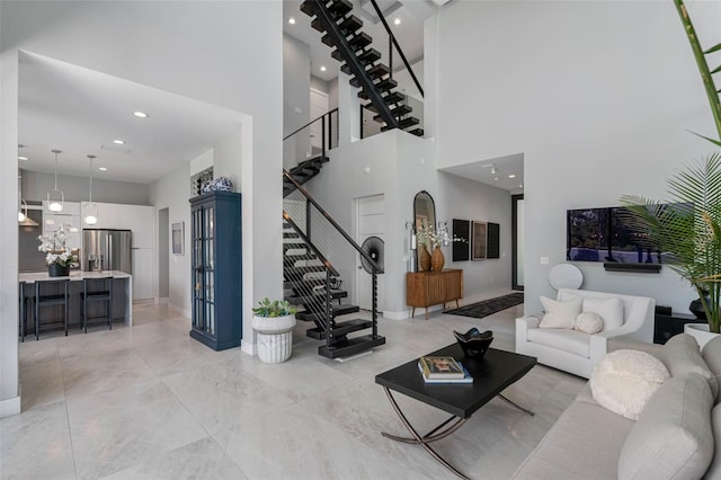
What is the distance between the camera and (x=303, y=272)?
5.05 m

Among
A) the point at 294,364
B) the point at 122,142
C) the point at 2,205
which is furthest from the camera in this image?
the point at 122,142

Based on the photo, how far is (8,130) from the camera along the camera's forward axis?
8.78 ft

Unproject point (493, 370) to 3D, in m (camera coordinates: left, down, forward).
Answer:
(-0.94, 0.92, 2.39)

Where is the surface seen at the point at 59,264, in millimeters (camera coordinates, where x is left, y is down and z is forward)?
(4661, 375, 5234)

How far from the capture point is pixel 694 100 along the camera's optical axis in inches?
163

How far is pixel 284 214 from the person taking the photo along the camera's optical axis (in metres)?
4.66

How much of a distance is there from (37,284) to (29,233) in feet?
10.0

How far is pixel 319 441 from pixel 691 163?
17.2 ft

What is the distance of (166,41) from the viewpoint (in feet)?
11.5

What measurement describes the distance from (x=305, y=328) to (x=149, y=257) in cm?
481

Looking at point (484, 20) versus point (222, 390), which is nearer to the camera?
point (222, 390)

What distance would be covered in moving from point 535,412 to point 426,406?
87 cm

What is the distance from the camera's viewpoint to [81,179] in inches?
299

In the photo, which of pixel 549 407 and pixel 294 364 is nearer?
pixel 549 407

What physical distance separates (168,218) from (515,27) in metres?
7.97

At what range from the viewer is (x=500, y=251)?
934 cm

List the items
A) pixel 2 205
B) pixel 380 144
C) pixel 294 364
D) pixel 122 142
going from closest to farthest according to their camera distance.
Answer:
pixel 2 205, pixel 294 364, pixel 122 142, pixel 380 144

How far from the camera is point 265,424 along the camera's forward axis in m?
2.55

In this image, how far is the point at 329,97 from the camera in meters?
10.9

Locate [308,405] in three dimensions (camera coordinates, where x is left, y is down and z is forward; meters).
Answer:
(0.44, 1.39, 2.84)

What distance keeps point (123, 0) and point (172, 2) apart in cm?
46

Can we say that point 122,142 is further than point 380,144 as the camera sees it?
No
